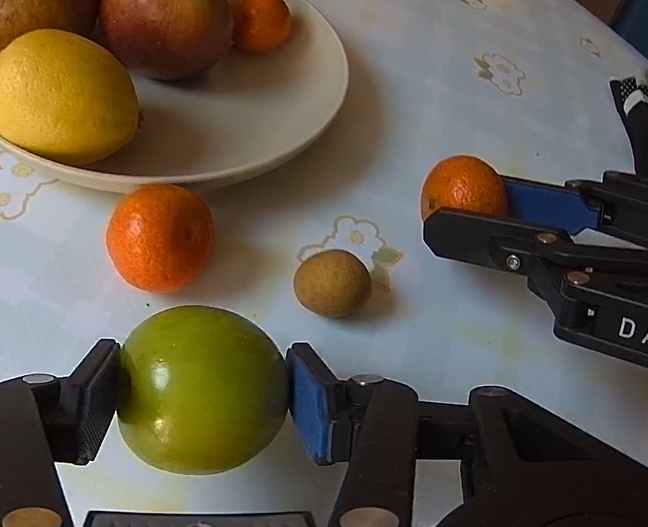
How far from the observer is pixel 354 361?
0.213m

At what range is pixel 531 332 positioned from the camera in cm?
24.2

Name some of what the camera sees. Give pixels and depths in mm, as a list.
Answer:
- lemon [58, 97]: 186 mm
- green apple [202, 388]: 130 mm
- plate [274, 127]: 262 mm
- loose mandarin [160, 235]: 183 mm
- small brown fruit [333, 283]: 204 mm
- small mandarin [262, 20]: 279 mm

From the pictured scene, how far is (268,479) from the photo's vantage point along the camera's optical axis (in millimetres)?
178

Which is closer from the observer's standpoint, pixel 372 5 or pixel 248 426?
pixel 248 426

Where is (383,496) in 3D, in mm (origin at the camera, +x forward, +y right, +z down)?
(70, 9, 30)

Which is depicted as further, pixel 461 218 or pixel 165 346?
pixel 461 218

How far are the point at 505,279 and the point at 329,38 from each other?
5.97 inches

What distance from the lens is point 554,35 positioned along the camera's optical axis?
42.2 centimetres

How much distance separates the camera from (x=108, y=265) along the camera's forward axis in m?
0.206

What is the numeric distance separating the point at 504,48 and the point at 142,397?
0.360 m

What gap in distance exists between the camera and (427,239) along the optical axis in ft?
0.699

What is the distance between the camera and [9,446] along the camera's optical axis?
7.1cm

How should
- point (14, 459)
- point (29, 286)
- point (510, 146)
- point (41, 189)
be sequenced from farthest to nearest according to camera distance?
point (510, 146), point (41, 189), point (29, 286), point (14, 459)

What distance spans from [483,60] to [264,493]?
0.309m

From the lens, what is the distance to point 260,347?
0.143m

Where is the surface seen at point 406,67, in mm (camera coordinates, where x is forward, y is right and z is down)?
(333, 54, -117)

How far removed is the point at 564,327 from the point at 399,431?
96 millimetres
